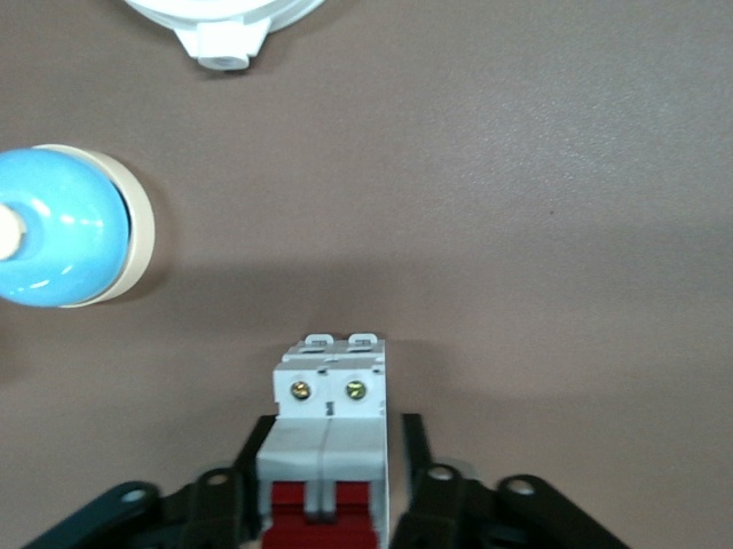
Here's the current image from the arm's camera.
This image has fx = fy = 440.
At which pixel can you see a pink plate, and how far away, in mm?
pink plate not found
Find the depth of the surface at x=385, y=30. (Unit: mm)
roughly 166 millimetres
please estimate depth for the surface at x=341, y=406
(Unit: mm)
roughly 140 millimetres
Locate the breaker and estimate the distance from the camera (mm).
x=329, y=416, 140 millimetres
